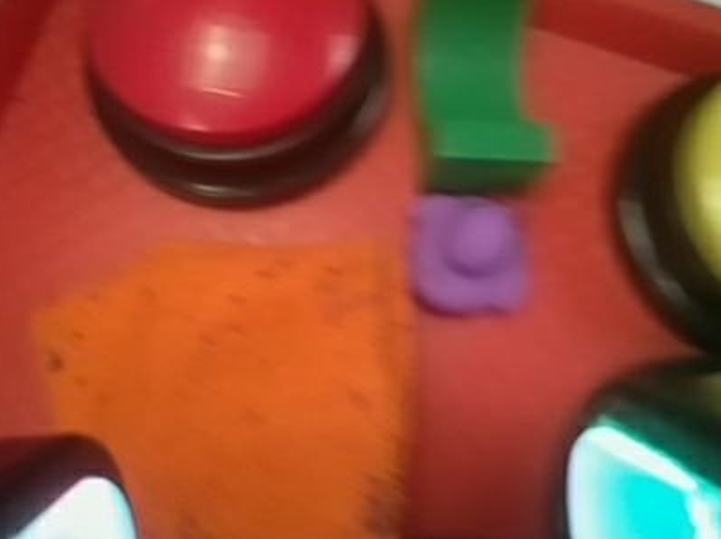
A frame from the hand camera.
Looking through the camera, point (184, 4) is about 141mm away.
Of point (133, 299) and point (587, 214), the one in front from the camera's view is point (133, 299).
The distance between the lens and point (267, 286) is 136mm.
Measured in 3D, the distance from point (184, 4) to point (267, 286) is 72mm.
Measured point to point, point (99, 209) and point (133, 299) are 39mm apart.
